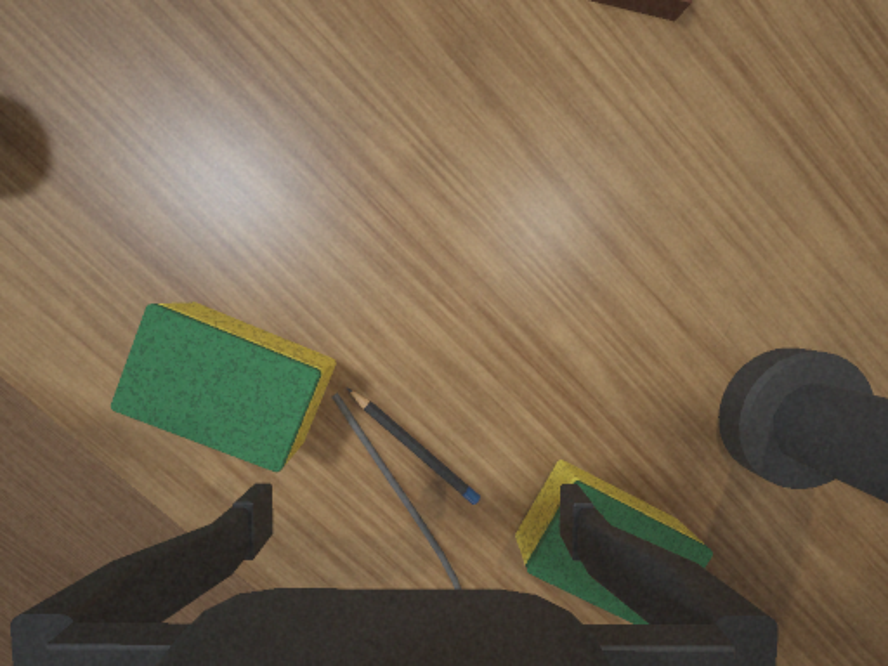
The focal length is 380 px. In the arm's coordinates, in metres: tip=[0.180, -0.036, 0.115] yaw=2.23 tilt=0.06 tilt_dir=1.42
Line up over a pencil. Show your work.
Pencil: pixel (417, 448)
Going straight down, the gripper lands at: (421, 416)
Offset right in the picture ~ -0.003 m
Offset up in the picture ~ -0.020 m
Picture right, in the arm's axes = (cos(yaw), sin(yaw)) = (cos(2.23), sin(2.23)) = (-0.612, 0.790)
Picture up, in the arm's axes = (-sin(yaw), cos(yaw)) = (-0.790, -0.612)
Move = offset right * picture right + offset up * picture up = -0.003 * (-0.612, 0.790) + (-0.020) * (-0.790, -0.612) = (0.018, 0.010) m
New position = tip + move = (0.180, -0.036) + (0.018, 0.010) = (0.198, -0.026) m
Distance to move = sqrt(0.018**2 + 0.010**2) = 0.021 m
Already lined up (within 0.02 m)? 0.021 >= 0.02, so no
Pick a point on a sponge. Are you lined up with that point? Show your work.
Sponge: pixel (222, 384)
Going straight down, the gripper lands at: (421, 416)
Offset right in the picture ~ -0.104 m
Offset up in the picture ~ 0.031 m
Picture right, in the arm's axes = (cos(yaw), sin(yaw)) = (cos(2.23), sin(2.23)) = (-0.612, 0.790)
Picture up, in the arm's axes = (-sin(yaw), cos(yaw)) = (-0.790, -0.612)
Move = offset right * picture right + offset up * picture up = -0.104 * (-0.612, 0.790) + 0.031 * (-0.790, -0.612) = (0.039, -0.101) m
New position = tip + move = (0.180, -0.036) + (0.039, -0.101) = (0.219, -0.137) m
Distance to move = sqrt(0.039**2 + (-0.101)**2) = 0.108 m
Lined up (within 0.02 m)? 0.108 >= 0.02, so no
